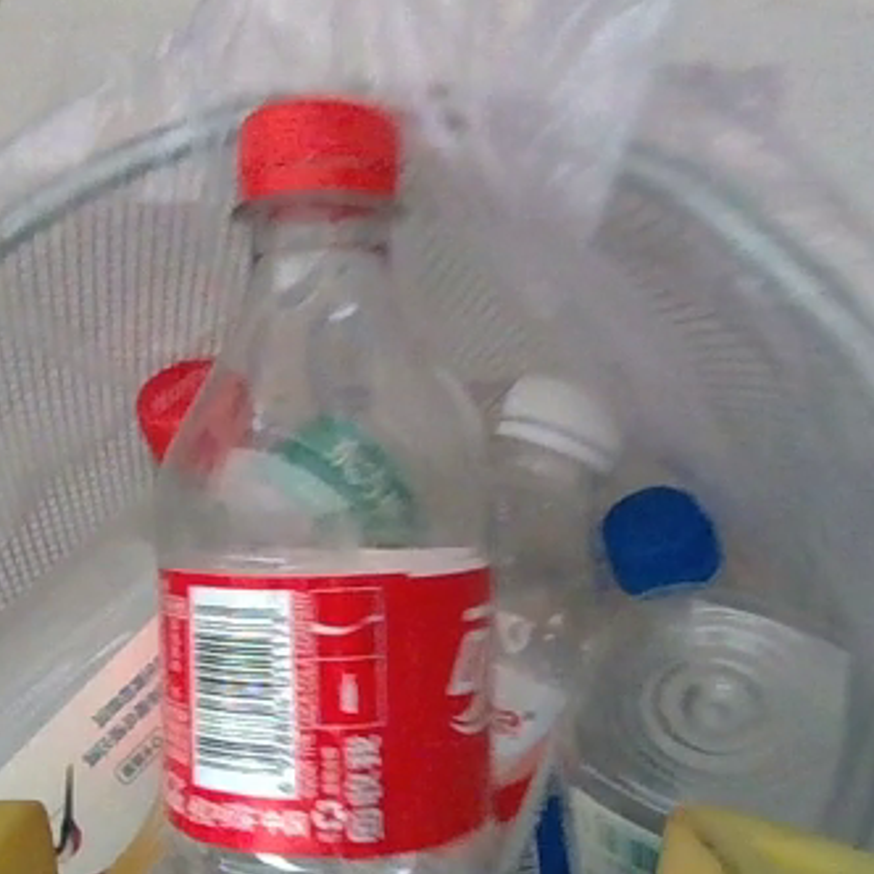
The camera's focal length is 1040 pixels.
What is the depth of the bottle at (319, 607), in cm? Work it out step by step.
Actual span ~ 5.6 cm
Edges: (164, 612), (487, 602)
Span in the image = sqrt((487 - 164)**2 + (612 - 602)**2) = 323 px
Distance = focal length * actual span / span in the image = 1040 * 5.6 / 323 = 18.0 cm
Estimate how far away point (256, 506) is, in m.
0.173
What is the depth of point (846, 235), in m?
0.144
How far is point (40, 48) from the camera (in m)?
0.719
